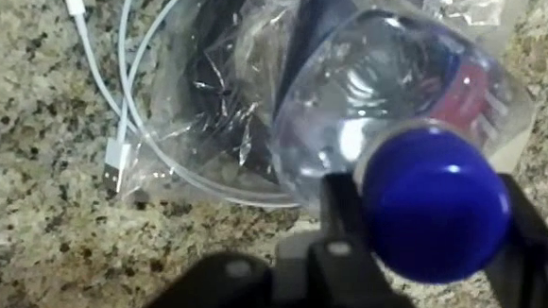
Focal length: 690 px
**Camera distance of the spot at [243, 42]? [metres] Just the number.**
0.314

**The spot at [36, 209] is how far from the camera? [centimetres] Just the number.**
36.2

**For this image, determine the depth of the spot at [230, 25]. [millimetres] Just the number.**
314

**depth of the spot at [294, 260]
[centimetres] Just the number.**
13.5

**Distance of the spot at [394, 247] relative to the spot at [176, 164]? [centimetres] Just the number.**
22.9

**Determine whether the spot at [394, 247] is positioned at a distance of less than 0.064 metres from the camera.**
nope

